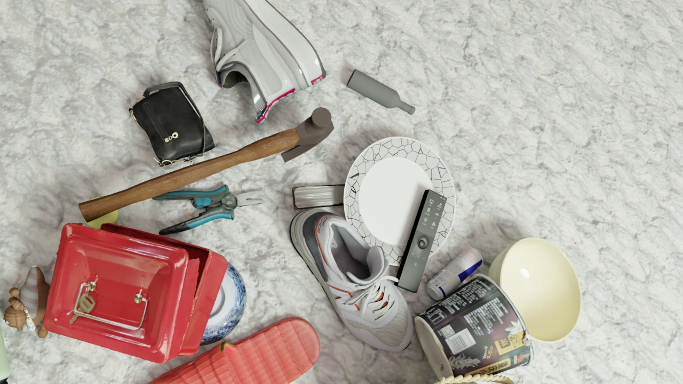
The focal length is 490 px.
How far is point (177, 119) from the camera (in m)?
0.608
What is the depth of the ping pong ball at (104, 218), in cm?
60.4
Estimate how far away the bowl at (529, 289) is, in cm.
72.8
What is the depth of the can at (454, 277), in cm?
72.9
